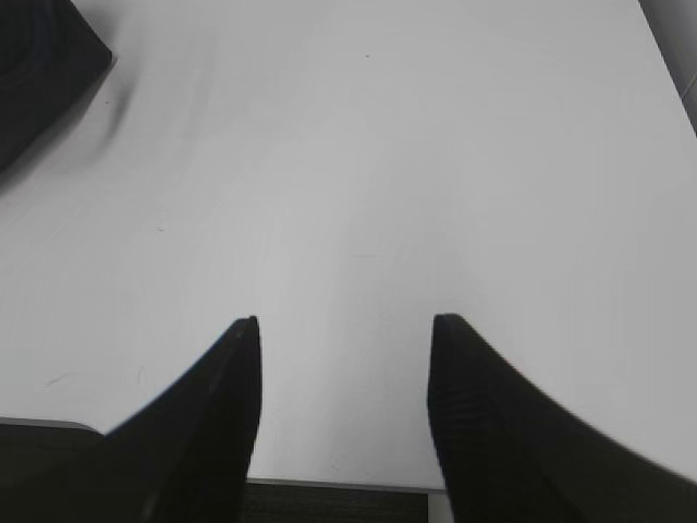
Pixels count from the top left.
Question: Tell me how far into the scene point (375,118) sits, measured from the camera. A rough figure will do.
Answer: 44 centimeters

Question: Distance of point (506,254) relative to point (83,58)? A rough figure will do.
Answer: 37 centimeters

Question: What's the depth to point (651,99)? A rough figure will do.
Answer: 47 centimeters

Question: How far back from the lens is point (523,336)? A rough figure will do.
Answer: 34 centimeters

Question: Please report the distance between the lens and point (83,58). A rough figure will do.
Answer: 45 centimeters

